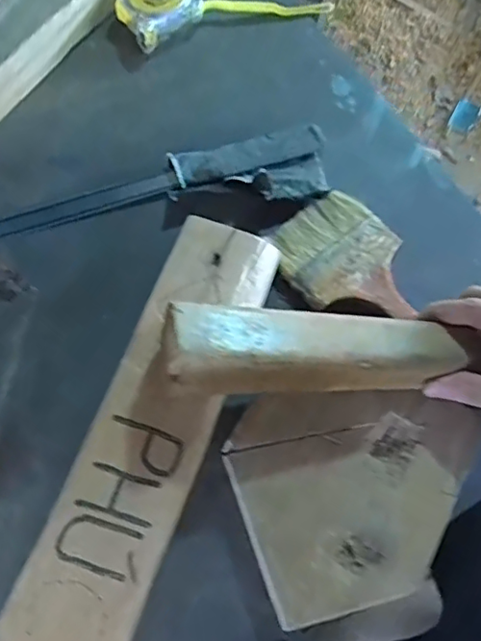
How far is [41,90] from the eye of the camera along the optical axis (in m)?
0.507

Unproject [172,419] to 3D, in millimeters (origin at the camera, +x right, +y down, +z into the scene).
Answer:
(-44, 64, 369)

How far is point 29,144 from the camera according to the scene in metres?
0.485

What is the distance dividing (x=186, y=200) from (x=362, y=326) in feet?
0.608

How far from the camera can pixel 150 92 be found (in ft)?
1.658

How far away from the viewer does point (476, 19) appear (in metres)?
1.642

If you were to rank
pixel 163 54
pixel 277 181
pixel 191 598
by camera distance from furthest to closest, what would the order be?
pixel 163 54 > pixel 277 181 > pixel 191 598

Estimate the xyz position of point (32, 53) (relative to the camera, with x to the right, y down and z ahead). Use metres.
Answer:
(-0.180, -0.231, 0.491)

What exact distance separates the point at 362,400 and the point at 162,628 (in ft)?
0.633

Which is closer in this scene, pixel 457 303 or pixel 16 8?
pixel 457 303

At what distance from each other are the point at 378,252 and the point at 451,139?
1229 millimetres

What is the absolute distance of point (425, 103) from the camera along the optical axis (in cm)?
153.2

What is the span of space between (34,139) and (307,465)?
0.350 metres

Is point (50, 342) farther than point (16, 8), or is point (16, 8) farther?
point (16, 8)

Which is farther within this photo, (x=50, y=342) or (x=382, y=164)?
(x=382, y=164)

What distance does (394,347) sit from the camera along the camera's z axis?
1.191 feet

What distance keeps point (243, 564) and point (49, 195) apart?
1.046ft

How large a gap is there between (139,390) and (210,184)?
18.4cm

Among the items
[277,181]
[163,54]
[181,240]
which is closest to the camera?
[181,240]

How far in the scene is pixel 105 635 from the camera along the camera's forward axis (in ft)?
1.064

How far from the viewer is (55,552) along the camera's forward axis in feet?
1.113

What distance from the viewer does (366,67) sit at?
161.1cm

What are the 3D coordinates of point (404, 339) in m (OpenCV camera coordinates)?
(0.104, 0.012, 0.366)
